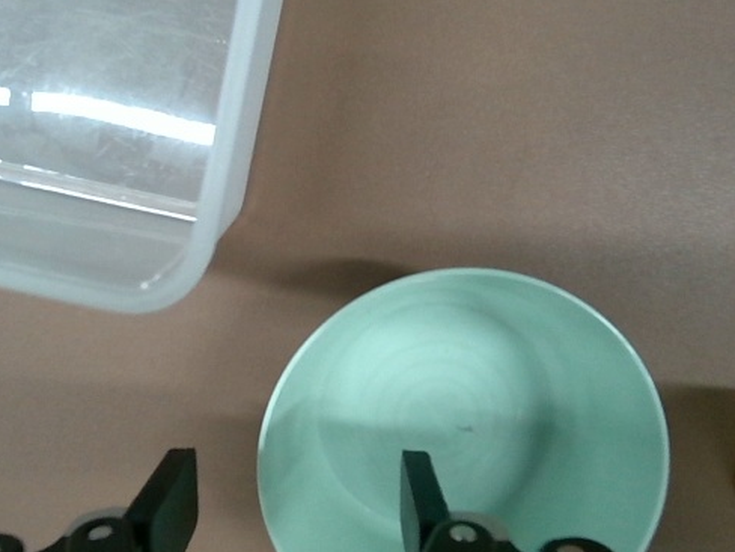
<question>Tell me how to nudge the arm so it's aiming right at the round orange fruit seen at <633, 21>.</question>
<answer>I don't see a round orange fruit.</answer>
